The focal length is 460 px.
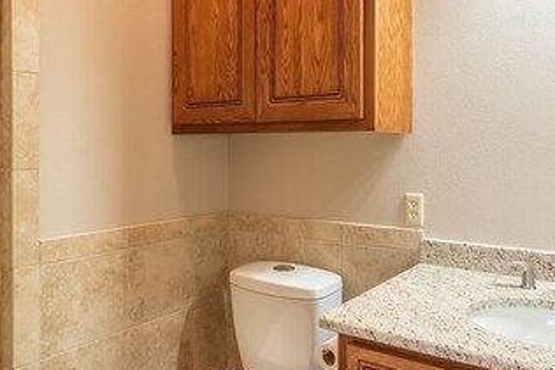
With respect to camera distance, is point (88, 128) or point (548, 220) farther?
point (88, 128)

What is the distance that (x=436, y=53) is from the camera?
1447mm

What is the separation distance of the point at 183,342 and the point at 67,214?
2.34 ft

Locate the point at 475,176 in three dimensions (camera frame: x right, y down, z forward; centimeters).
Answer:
(64, -3, 139)

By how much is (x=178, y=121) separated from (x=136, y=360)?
90 cm

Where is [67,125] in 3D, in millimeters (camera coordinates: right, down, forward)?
(-659, -199, 1605)

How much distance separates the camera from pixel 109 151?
172 cm

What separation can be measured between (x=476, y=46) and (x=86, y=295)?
4.99 feet

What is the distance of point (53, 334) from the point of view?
63.2 inches

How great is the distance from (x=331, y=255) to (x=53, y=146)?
3.27ft

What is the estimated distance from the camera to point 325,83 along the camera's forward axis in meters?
1.38

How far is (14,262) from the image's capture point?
59.4 inches

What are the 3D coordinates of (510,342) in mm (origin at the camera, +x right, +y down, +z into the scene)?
(480, 324, 894)

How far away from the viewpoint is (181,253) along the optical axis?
1.94 meters

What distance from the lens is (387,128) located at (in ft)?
4.57

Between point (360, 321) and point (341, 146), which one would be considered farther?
point (341, 146)

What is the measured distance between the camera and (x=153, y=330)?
1870 mm

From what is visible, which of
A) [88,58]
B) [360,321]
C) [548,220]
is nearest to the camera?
[360,321]

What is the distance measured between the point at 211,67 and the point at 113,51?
34cm

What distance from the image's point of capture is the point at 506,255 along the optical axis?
1.33m

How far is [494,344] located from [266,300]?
2.95 ft

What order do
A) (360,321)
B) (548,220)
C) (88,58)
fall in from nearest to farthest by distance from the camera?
(360,321)
(548,220)
(88,58)

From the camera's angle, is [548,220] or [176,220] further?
[176,220]
